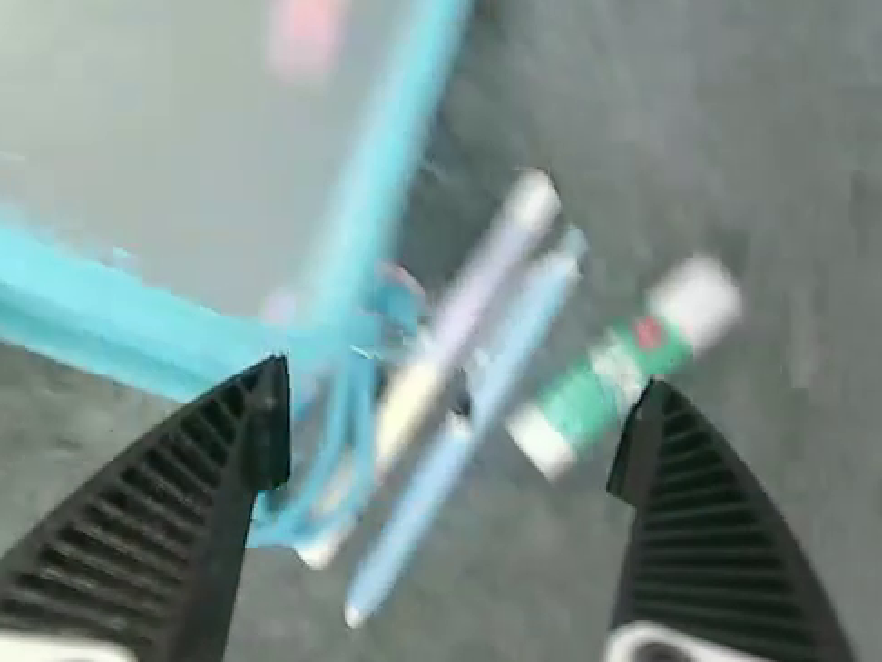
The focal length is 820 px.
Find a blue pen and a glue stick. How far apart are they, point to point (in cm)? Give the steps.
Blue pen: at (548, 283), depth ≈ 26.9 cm
Glue stick: at (694, 307), depth ≈ 27.2 cm
Difference across the image ≈ 4.9 cm
Depth difference = 27.2 − 26.9 = 0.3 cm
Total distance = √(difference across the image² + depth difference²) = √(4.9² + 0.3²) = 4.9 cm
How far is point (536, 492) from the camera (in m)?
0.27
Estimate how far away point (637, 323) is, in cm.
27.1
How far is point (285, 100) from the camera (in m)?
0.27
